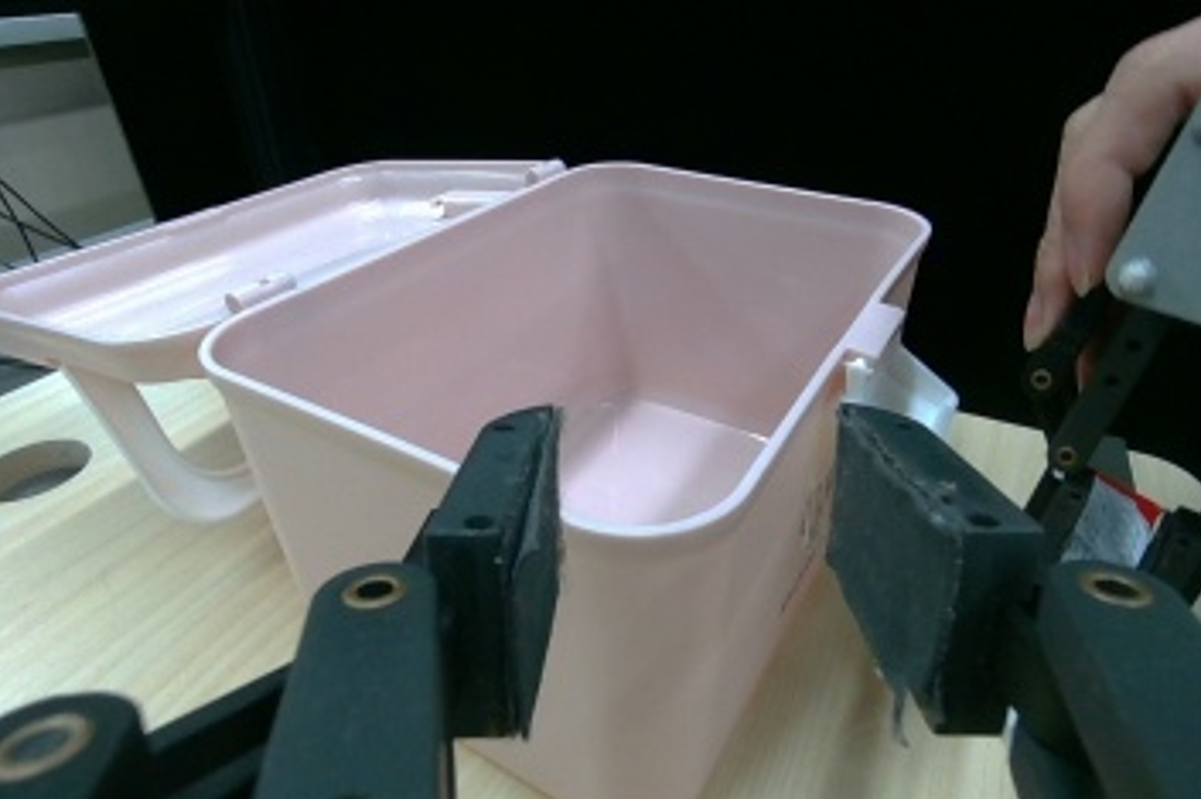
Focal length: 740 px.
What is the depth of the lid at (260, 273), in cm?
26.6
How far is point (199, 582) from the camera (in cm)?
29.6
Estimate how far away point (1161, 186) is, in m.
0.125
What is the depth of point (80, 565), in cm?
30.2
